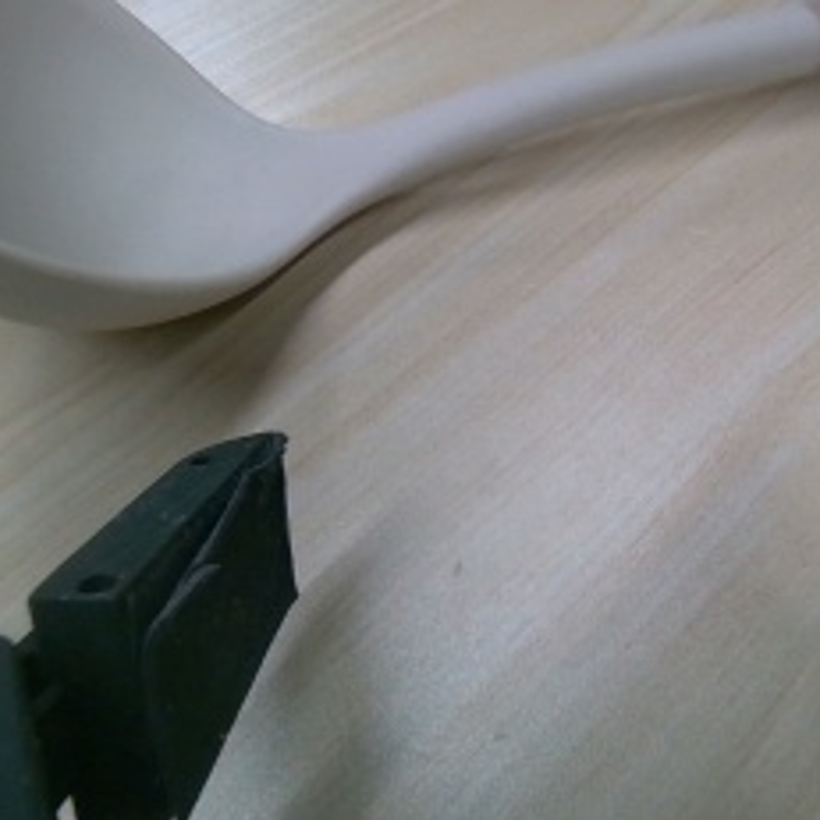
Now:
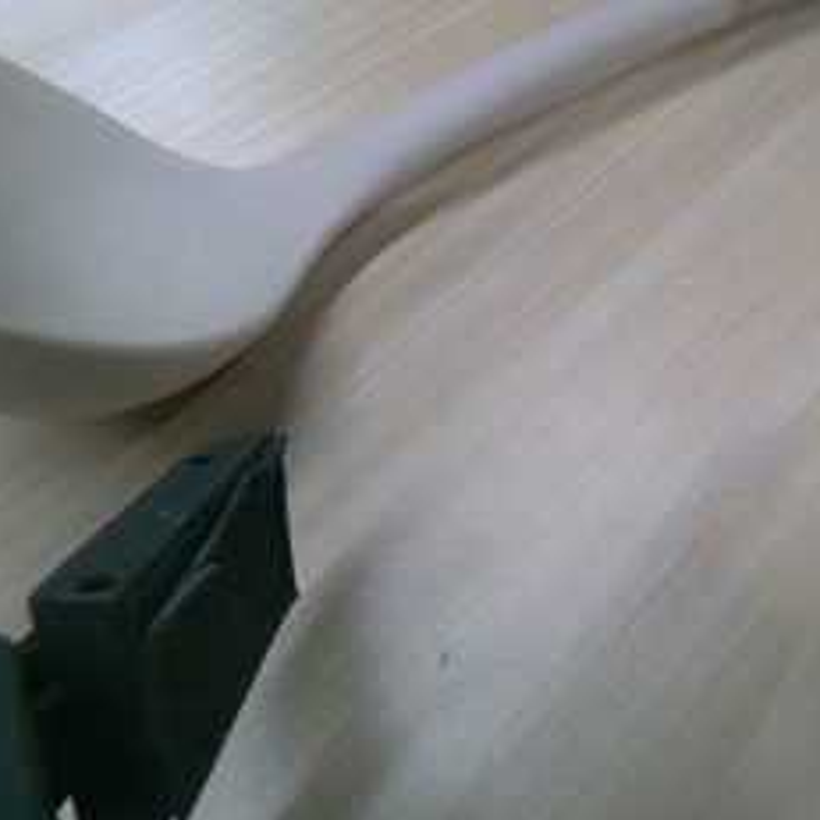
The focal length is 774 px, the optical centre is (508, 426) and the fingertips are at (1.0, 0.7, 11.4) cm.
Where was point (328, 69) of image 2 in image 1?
[355, 34]
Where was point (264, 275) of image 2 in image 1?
[274, 228]
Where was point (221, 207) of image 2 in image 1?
[252, 158]
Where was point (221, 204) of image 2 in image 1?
[252, 153]
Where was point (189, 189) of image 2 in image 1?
[227, 135]
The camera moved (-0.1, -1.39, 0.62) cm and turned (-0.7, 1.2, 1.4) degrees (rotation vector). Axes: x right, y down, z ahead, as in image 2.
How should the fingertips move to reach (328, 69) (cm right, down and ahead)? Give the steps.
Same point in image 1: (355, 34)
Lens distortion: small
With the camera's turn undone = (355, 34) rotated by (0.7, -1.2, -1.4) degrees = (327, 24)
Disparity in y = 24 - 69 = -45 px
Pixels from centre = 24 - 426 = -402 px
Depth = (focal length * move down - pixels from centre * move ahead) / disparity = (774 * (-1.39) - (-402) * 0.62) / (-45) = (-1075.86 - (-249.24)) / (-45) = -826.62 / (-45) = 18.4 cm
Right of the camera = (x - centre x) * depth / focal length = (328 - 508) * 18.4 / 774 = -4.3 cm
Down from the camera = (y - centre y) * depth / focal length = (69 - 426) * 18.4 / 774 = -8.5 cm
Offset = (right, down, depth) - fingertips = (-4.3, -8.5, 18.4) - (1.0, 0.7, 11.4) = (-5.3, -9.2, 7.0) cm
Is that point where the fingertips would close? no
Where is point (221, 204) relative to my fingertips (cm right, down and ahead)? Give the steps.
Same point in image 1: (252, 153)
Lens distortion: small
With the camera's turn undone = (252, 153) rotated by (0.7, -1.2, -1.4) degrees = (226, 147)
Disparity in y = 147 - 204 = -57 px
Pixels from centre = 147 - 426 = -279 px
Depth = (focal length * move down - pixels from centre * move ahead) / disparity = (774 * (-1.39) - (-279) * 0.62) / (-57) = (-1075.86 - (-172.98)) / (-57) = -902.88 / (-57) = 15.8 cm
Right of the camera = (x - centre x) * depth / focal length = (221 - 508) * 15.8 / 774 = -5.9 cm
Down from the camera = (y - centre y) * depth / focal length = (204 - 426) * 15.8 / 774 = -4.5 cm
Offset = (right, down, depth) - fingertips = (-5.9, -4.5, 15.8) - (1.0, 0.7, 11.4) = (-6.9, -5.2, 4.4) cm
Is that point where the fingertips would close? no
